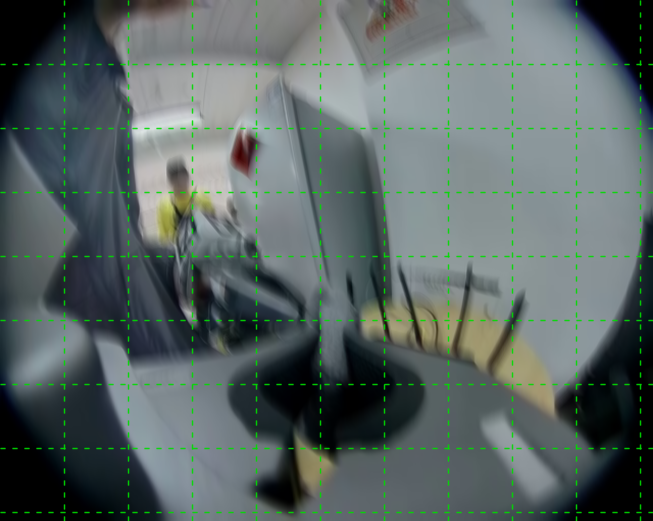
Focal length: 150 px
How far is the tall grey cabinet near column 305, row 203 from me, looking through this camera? 0.408m
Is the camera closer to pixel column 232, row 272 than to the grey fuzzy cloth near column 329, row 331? no
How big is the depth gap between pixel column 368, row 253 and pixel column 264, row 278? 0.559m
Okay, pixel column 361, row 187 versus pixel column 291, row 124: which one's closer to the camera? pixel column 291, row 124
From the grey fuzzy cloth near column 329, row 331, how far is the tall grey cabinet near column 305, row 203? 0.379m
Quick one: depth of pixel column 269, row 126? 0.369m
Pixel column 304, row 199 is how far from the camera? 0.404m
